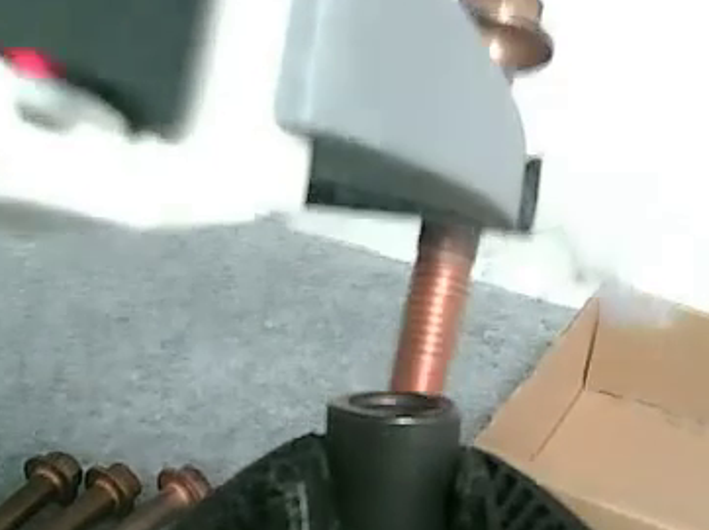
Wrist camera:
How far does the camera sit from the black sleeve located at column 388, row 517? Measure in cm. Approximately 11.2 centimeters.
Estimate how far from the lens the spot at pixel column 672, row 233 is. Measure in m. About 0.444 meters from the camera.
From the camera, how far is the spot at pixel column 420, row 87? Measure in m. It's roughly 0.098 meters from the lens.
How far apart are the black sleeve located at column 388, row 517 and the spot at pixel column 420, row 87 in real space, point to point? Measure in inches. Straight line: 2.1 inches.
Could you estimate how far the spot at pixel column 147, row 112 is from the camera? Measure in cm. 7.4 centimeters from the camera.
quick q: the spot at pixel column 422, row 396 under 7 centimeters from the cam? Nope.
